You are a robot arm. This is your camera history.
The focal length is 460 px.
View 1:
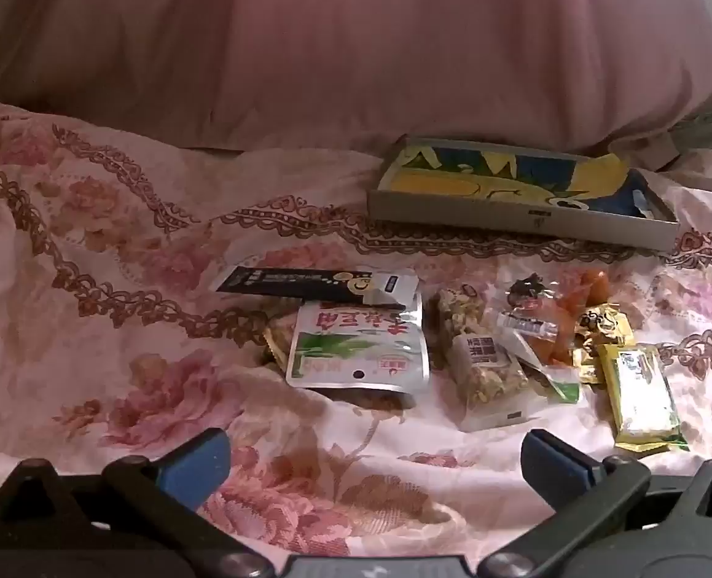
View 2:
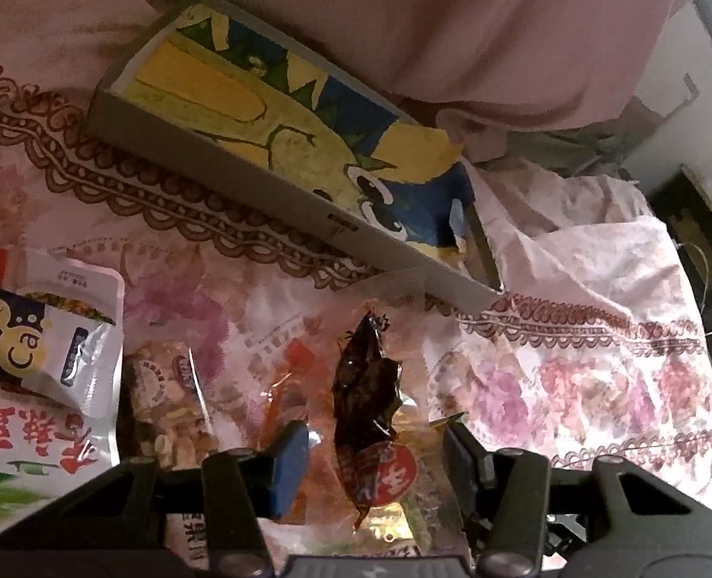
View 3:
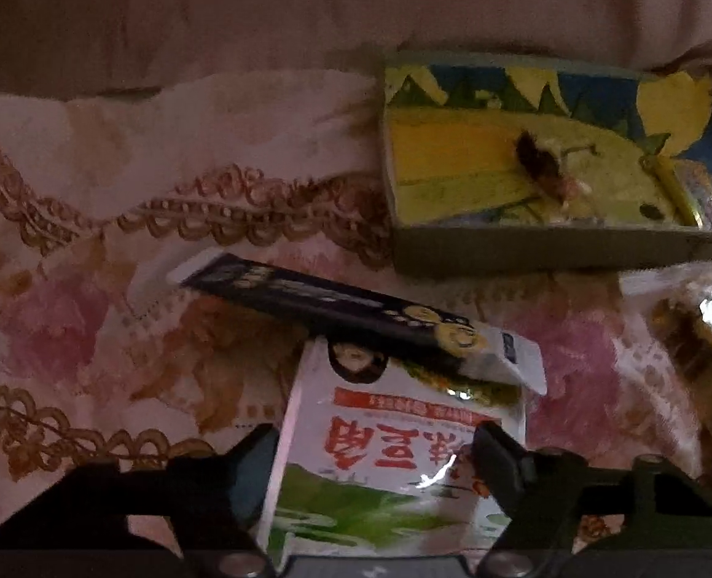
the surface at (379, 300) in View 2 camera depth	353 mm.
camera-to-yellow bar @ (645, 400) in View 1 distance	273 mm.
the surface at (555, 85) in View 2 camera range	534 mm.
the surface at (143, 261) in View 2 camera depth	246 mm.
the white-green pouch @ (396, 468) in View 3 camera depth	128 mm.
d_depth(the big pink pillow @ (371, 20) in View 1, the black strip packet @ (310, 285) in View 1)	311 mm.
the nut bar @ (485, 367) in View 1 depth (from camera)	297 mm.
